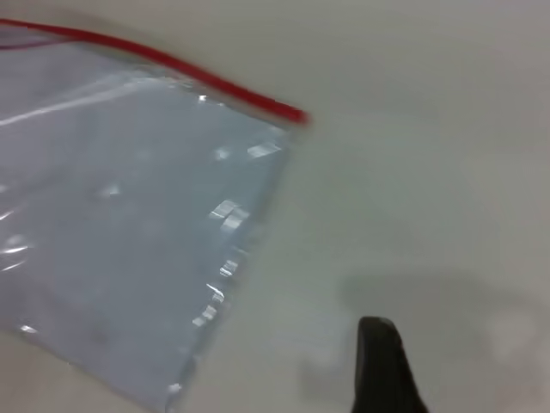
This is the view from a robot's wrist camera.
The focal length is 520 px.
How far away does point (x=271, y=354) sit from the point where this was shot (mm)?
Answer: 361 mm
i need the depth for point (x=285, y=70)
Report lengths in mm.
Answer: 398 mm
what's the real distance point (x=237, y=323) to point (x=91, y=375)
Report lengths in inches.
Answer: 4.2 in
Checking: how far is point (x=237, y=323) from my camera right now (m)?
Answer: 0.366 m
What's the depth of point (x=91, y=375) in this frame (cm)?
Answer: 36.7 cm
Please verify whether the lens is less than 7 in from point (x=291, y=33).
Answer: no
